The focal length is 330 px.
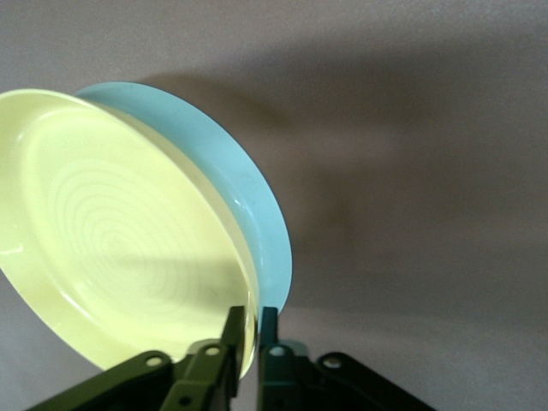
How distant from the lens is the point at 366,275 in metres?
0.168

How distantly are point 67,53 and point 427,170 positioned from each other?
0.639 ft

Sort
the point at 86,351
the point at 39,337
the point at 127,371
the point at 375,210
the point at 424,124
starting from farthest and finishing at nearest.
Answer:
1. the point at 39,337
2. the point at 86,351
3. the point at 375,210
4. the point at 424,124
5. the point at 127,371

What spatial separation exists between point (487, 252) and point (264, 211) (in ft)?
0.327

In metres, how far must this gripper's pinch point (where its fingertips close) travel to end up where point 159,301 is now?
0.056

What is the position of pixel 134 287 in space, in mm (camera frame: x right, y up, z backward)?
(-78, -44, -182)

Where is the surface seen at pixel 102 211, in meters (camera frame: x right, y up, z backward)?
(-0.086, -0.003, -0.164)

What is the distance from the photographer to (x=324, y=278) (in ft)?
0.586

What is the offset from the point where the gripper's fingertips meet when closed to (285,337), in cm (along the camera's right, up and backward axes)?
(1.7, -2.4, -4.7)

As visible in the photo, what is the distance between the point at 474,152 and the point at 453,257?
0.157ft

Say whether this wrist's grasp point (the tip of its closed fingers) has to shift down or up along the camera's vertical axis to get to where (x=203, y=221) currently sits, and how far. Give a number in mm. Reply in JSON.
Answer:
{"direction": "up", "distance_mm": 53}

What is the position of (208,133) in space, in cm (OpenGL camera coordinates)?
(-3.1, 3.3, -15.0)

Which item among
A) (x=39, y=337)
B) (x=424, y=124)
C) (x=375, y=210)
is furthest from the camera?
(x=39, y=337)

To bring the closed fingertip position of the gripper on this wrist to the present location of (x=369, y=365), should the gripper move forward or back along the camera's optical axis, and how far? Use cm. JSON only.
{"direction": "forward", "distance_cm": 2.9}

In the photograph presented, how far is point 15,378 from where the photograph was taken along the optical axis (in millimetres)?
433

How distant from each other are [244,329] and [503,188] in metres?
0.120

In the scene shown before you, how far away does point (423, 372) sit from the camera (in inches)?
7.07

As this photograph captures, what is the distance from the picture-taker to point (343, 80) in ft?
0.437

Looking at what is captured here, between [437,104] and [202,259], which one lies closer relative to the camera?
[437,104]

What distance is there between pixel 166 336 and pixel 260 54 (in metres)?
0.159

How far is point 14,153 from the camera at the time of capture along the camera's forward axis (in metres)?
0.161

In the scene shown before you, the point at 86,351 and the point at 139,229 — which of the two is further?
the point at 86,351

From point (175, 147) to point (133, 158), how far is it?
0.022 metres

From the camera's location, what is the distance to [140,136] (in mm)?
126

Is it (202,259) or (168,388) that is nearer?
(168,388)

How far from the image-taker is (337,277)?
0.574ft

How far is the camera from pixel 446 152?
0.130 metres
